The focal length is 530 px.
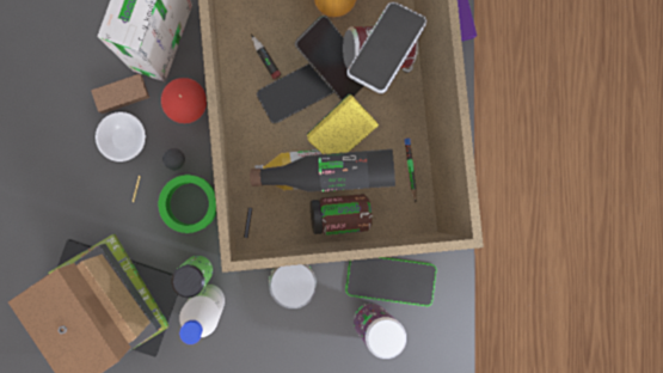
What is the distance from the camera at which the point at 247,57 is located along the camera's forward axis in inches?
37.96

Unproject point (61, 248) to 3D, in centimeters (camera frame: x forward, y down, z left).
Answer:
(91.6, 11.3, 49.0)

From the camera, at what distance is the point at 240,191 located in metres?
0.958

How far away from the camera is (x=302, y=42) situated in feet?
2.965

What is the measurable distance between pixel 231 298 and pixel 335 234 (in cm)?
22.3

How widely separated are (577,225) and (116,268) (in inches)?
55.26

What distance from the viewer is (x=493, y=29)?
5.570 feet

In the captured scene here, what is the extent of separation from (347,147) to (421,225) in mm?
229

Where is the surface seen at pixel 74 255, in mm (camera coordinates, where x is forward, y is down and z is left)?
(900, 123, 456)

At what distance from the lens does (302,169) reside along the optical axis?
0.835m

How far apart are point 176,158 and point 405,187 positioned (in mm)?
422

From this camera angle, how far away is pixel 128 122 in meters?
0.926

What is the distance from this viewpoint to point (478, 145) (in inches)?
66.27

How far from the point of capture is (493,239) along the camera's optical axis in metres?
1.683

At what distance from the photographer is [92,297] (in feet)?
2.445

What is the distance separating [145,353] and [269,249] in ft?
0.943

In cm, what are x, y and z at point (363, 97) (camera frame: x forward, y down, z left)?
(99.1, -16.6, -5.9)
